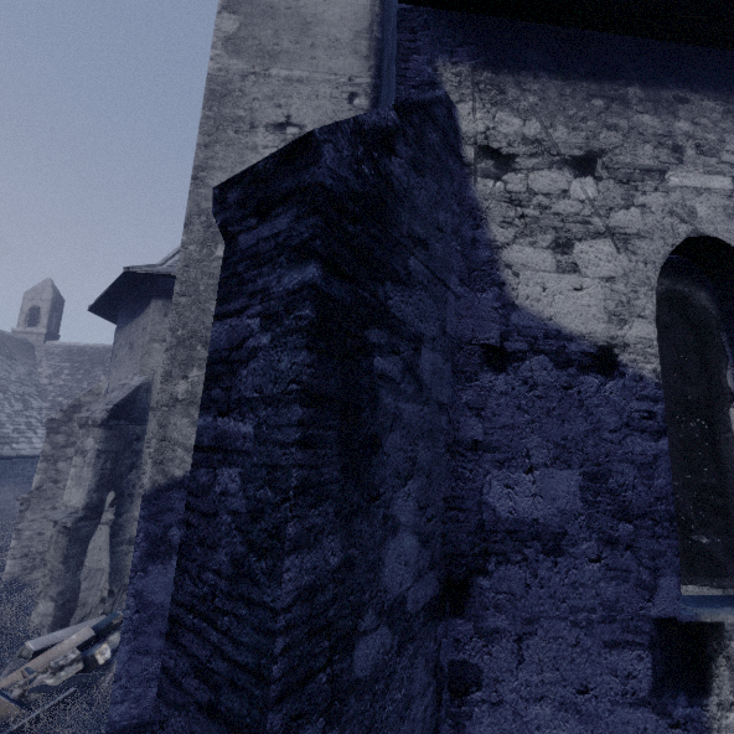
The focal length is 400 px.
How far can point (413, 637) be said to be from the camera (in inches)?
77.3

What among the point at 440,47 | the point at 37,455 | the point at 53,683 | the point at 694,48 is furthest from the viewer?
the point at 37,455

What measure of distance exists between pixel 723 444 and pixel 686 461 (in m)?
0.36

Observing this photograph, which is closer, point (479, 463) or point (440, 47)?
point (479, 463)

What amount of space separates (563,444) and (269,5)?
7.47 metres

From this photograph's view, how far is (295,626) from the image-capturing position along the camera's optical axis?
1305 millimetres

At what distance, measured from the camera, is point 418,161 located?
2.32 meters

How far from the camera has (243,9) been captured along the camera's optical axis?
6004mm

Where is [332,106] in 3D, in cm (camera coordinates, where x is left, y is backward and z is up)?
(49, -577, 379)

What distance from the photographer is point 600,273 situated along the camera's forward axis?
282 cm

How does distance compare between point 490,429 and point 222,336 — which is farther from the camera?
point 490,429

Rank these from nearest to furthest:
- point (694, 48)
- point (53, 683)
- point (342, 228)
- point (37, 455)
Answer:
1. point (342, 228)
2. point (694, 48)
3. point (53, 683)
4. point (37, 455)

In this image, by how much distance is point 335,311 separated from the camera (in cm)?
162

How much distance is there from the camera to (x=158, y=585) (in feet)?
14.1

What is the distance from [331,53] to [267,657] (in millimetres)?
7331

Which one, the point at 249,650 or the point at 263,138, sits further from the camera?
the point at 263,138

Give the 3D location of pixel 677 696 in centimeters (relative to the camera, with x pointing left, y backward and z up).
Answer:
(-184, -231, -195)

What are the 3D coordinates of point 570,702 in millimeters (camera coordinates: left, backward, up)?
(-1178, -2264, -1934)

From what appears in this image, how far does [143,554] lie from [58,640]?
13.2 feet

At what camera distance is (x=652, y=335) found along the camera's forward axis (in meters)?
2.76

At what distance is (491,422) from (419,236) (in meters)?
1.25

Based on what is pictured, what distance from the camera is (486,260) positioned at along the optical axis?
2769 millimetres

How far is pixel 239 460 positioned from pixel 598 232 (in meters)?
2.91
